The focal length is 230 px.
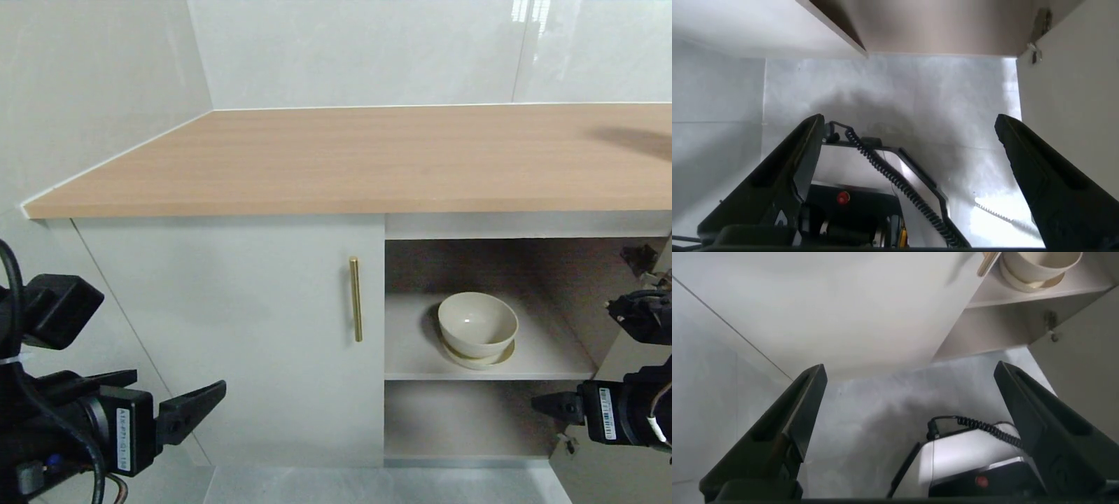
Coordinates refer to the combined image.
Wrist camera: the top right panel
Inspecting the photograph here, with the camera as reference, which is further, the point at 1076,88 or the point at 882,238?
the point at 882,238

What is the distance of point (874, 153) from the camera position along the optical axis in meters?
0.493

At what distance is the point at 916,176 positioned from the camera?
1.644 feet

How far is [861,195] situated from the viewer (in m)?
0.513

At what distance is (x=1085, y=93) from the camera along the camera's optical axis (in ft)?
0.931

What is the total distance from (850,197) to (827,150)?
0.119 meters

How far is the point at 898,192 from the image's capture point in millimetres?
491

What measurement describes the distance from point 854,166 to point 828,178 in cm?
7.7

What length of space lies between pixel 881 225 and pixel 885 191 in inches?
3.15

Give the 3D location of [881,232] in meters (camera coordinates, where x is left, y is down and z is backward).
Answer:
(0.028, 0.240, -0.511)

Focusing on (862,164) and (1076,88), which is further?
(862,164)

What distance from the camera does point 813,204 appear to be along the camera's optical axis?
543mm

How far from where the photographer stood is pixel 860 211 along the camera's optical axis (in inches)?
20.34

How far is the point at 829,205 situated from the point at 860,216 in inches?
3.01

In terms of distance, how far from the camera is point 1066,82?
1.067 ft

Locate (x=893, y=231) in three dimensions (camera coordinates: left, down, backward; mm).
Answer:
(1, 238, -512)

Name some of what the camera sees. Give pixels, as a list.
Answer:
- floor [909,129]
